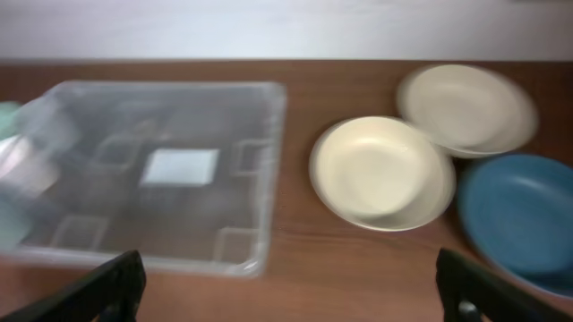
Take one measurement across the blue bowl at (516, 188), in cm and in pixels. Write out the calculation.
Physical size ≈ 17.4 cm
Edge pixels: (515, 155), (515, 275)
Apparent size = 275 - 155 = 120 px
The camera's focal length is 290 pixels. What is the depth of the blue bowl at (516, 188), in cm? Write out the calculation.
Distance from the camera = focal length * physical size / apparent size = 290 * 17.4 / 120 = 42.0 cm
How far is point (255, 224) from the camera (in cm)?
46.5
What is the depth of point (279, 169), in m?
0.514
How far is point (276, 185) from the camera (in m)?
0.498
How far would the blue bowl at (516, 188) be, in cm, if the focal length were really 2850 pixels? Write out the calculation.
Distance from the camera = focal length * physical size / apparent size = 2850 * 17.4 / 120 = 413.2 cm
